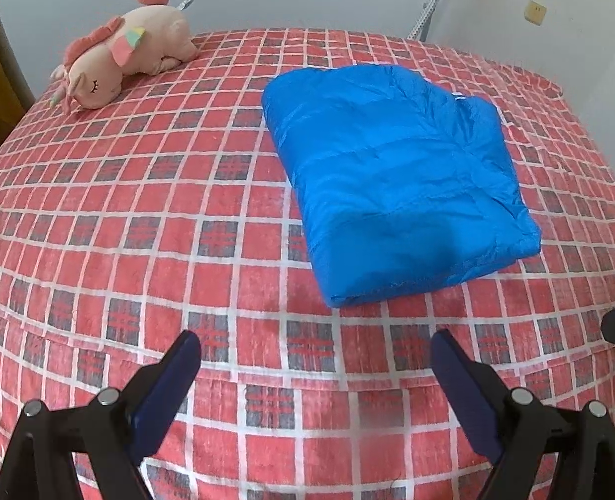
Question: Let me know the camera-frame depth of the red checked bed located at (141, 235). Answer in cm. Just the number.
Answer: 31

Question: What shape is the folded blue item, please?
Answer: It is roughly rectangular, with slightly uneven edges.

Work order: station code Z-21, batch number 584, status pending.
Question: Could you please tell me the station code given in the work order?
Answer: The station code in the work order is Z-21.

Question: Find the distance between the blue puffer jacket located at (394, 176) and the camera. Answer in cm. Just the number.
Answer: 25

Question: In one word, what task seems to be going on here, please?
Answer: Folding

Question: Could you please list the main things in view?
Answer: Plush toy, folded blue garment, checked cloth, robot grippers

